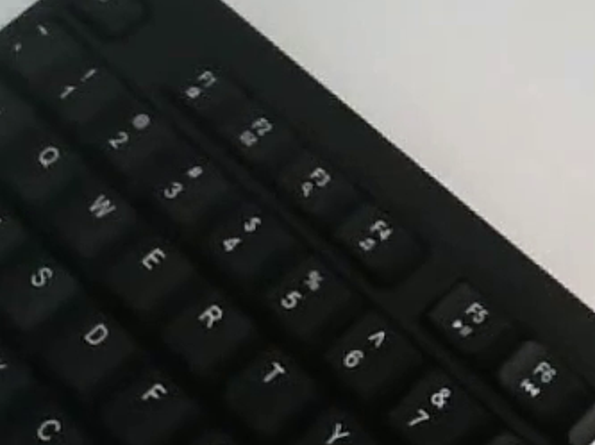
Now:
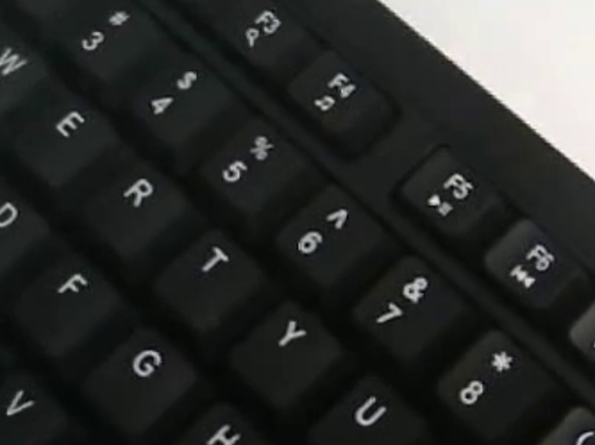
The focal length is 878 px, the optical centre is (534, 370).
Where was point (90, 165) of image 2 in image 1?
[170, 293]
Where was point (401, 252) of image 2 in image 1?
[428, 366]
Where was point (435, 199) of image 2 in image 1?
[457, 323]
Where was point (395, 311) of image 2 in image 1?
[424, 416]
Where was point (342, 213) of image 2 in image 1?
[380, 334]
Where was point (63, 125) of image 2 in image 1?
[147, 260]
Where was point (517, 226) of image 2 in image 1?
[525, 345]
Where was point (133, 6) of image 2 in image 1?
[207, 162]
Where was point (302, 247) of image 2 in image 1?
[347, 362]
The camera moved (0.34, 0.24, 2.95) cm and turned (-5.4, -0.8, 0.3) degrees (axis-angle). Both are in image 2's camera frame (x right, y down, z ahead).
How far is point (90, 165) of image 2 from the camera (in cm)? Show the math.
Same point in image 1: (170, 293)
Lens distortion: small
Corrected for the turn = (170, 293) rotated by (5.4, 0.8, -0.3) degrees = (179, 211)
Parallax in x = 179 - 90 = 89 px
Pixels from centre = 179 - 534 = -355 px
Depth = (focal length * move right - pixels from centre * move ahead) / parallax = (878 * 0.34 - (-355) * 2.95) / 89 = (298.52 - (-1047.25)) / 89 = 1345.77 / 89 = 15.1 cm
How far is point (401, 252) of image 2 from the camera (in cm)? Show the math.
Same point in image 1: (428, 366)
Lens distortion: small
Corrected for the turn = (428, 366) rotated by (5.4, 0.8, -0.3) degrees = (440, 284)
Parallax in x = 440 - 401 = 39 px
Pixels from centre = 440 - 534 = -94 px
Depth = (focal length * move right - pixels from centre * move ahead) / parallax = (878 * 0.34 - (-94) * 2.95) / 39 = (298.52 - (-277.3)) / 39 = 575.82 / 39 = 14.8 cm
